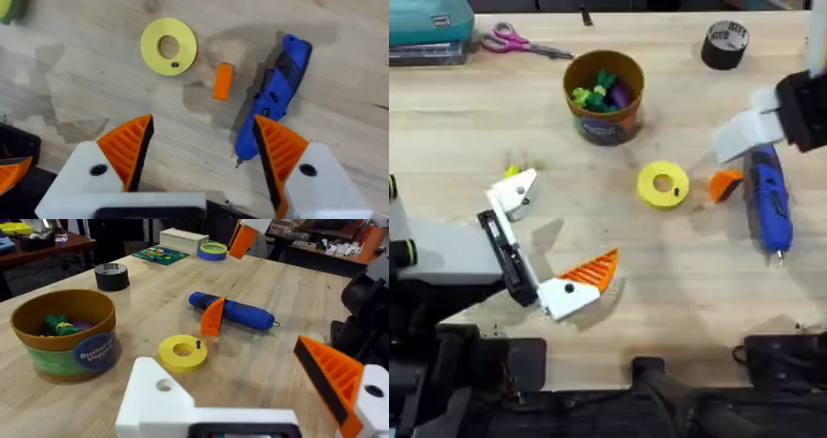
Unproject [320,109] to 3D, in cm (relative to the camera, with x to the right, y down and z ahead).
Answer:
(20.2, 0.5, 36.3)

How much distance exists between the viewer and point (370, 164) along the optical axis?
14.98 inches

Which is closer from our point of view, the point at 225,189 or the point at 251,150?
the point at 251,150

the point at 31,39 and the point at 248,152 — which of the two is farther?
the point at 31,39

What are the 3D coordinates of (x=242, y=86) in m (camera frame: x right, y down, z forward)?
(0.074, -0.033, 0.366)

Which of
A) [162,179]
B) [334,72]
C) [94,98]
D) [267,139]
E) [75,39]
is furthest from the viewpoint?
[162,179]

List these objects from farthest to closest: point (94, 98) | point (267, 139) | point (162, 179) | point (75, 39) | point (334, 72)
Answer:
1. point (162, 179)
2. point (94, 98)
3. point (75, 39)
4. point (334, 72)
5. point (267, 139)

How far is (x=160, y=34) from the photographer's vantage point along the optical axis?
1.120ft

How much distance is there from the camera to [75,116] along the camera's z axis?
414 millimetres

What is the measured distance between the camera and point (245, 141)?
1.137 ft

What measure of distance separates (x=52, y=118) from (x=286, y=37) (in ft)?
1.41

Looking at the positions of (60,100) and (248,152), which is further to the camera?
(60,100)

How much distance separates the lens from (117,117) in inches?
15.99

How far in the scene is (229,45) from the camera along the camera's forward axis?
0.35m

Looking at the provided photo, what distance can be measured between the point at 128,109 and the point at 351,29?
37.8 centimetres

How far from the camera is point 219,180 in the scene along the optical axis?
42.1 centimetres

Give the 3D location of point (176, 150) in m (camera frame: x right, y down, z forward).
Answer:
(-0.038, 0.081, 0.412)

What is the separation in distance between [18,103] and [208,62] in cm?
36.5

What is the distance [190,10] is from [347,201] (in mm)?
321

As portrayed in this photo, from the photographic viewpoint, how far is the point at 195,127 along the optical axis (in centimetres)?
39.5

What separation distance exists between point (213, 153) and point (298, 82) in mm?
188

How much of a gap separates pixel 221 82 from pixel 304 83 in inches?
6.00

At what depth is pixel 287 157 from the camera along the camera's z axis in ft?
0.39
